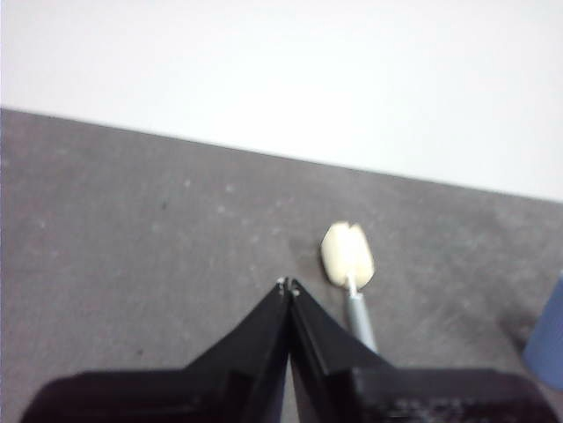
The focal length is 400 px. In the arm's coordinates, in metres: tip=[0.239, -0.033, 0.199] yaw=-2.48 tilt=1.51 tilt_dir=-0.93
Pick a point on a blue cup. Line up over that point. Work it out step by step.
Blue cup: pixel (547, 343)
Spot straight below the gripper: below the picture
Error right in the picture ≈ 0.308 m
Error up in the picture ≈ 0.206 m
Picture right, in the arm's axes = (cos(yaw), sin(yaw)) = (cos(-2.48), sin(-2.48)) = (-0.789, -0.614)
Picture up, in the arm's axes = (-sin(yaw), cos(yaw)) = (0.614, -0.789)
Move = error right × picture right + error up × picture up = 0.308 × (-0.789, -0.614) + 0.206 × (0.614, -0.789) = (-0.117, -0.352) m
Target = tip + move = (0.239, -0.033) + (-0.117, -0.352) = (0.122, -0.385) m
Length of the move = √((-0.117)² + (-0.352)²) = 0.371 m
Lined up already (within 0.02 m)? 0.371 ≥ 0.02, so no
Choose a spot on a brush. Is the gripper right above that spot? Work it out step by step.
Brush: pixel (349, 264)
Spot straight below the gripper: below the picture
Error right in the picture ≈ 0.108 m
Error up in the picture ≈ 0.279 m
Picture right, in the arm's axes = (cos(yaw), sin(yaw)) = (cos(-2.48), sin(-2.48)) = (-0.789, -0.614)
Picture up, in the arm's axes = (-sin(yaw), cos(yaw)) = (0.614, -0.789)
Move = error right × picture right + error up × picture up = 0.108 × (-0.789, -0.614) + 0.279 × (0.614, -0.789) = (0.086, -0.286) m
Target = tip + move = (0.239, -0.033) + (0.086, -0.286) = (0.325, -0.319) m
Length of the move = √(0.086² + (-0.286)²) = 0.299 m
Lined up (within 0.02 m)? 0.299 ≥ 0.02, so no
